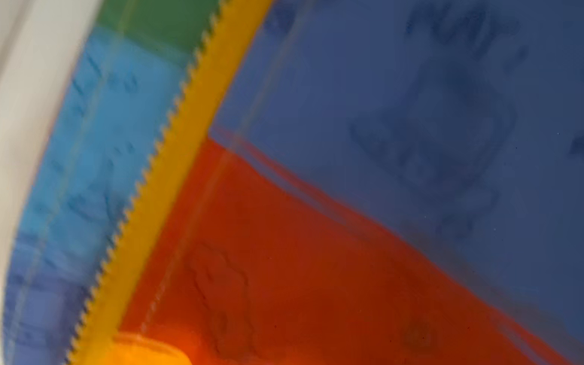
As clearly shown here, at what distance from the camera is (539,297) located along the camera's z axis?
4.68 inches

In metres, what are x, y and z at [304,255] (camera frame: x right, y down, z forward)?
(0.002, 0.016, 0.120)

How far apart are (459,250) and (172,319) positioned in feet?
0.21

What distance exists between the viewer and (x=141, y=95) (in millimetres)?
114

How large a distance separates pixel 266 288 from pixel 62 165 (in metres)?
0.06

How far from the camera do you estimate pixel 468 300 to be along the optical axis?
0.12 metres

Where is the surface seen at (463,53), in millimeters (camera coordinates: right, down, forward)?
(30, -22, 116)

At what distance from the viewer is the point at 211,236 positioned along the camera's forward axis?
11.9 centimetres

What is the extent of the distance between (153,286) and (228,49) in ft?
0.18

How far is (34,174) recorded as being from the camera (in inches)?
4.65

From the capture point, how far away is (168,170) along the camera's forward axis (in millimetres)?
116

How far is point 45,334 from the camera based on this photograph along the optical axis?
0.376ft

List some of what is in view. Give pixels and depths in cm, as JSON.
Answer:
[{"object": "zipper teeth", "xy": [139, 199], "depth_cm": 11.6}]

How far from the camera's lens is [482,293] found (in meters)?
0.12

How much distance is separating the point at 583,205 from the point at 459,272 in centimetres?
2.4
